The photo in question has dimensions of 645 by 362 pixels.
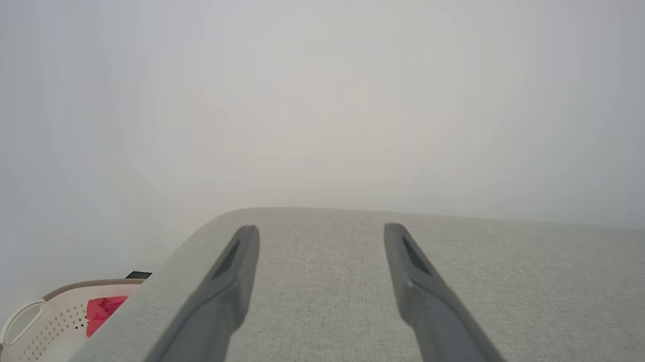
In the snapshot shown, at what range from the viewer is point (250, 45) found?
0.617 meters

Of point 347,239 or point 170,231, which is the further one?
point 170,231

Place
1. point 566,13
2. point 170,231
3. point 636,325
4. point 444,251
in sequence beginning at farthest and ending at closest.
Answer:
point 170,231 → point 566,13 → point 444,251 → point 636,325

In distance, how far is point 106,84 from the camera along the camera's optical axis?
67.7 cm

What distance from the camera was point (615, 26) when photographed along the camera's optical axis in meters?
0.549

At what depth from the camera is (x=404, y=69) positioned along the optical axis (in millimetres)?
614

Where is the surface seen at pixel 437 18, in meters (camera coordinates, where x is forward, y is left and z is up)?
(0.569, -0.210, 0.299)

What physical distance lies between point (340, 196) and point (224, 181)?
282 mm

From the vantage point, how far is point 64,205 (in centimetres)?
69.4

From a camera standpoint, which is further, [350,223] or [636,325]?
[350,223]

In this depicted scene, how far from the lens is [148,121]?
0.712 m

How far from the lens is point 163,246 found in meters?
0.877

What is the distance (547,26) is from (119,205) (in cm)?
104.2

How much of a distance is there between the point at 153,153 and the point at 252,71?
12.57 inches

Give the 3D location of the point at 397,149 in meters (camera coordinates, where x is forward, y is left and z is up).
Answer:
(0.684, -0.162, 0.068)

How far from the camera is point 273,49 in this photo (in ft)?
2.024

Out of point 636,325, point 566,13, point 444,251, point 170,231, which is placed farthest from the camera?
point 170,231

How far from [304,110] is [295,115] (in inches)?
0.98

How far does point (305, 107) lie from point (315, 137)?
0.067 m

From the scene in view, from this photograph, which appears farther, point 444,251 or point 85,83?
point 85,83

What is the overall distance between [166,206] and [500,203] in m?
0.817

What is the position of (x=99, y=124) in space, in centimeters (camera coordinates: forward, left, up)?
(72.3, 51.7, 13.1)

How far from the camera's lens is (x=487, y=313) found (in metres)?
0.292
